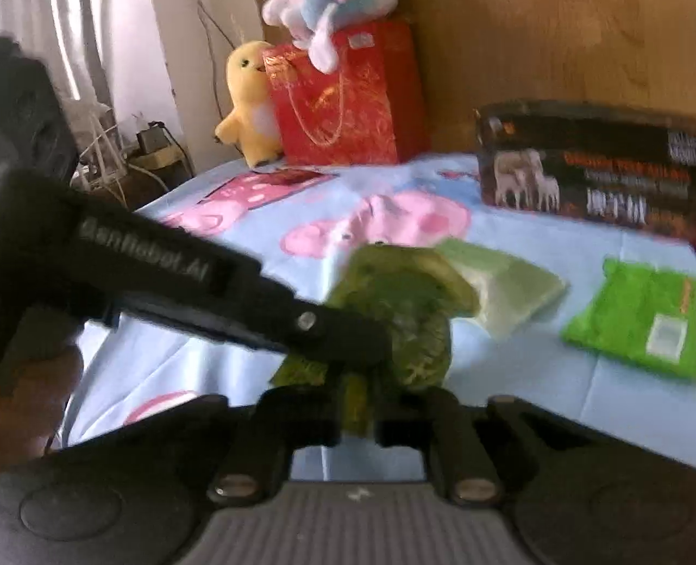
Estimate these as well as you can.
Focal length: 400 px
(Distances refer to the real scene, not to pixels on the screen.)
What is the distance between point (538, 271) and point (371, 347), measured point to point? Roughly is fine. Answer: Around 138 millimetres.
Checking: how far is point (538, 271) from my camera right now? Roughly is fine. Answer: Estimated at 212 millimetres.
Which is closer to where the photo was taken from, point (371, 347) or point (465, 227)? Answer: Point (371, 347) sits closer.
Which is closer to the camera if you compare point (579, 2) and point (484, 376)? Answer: Point (484, 376), it seems.
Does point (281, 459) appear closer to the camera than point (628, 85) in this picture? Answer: Yep.
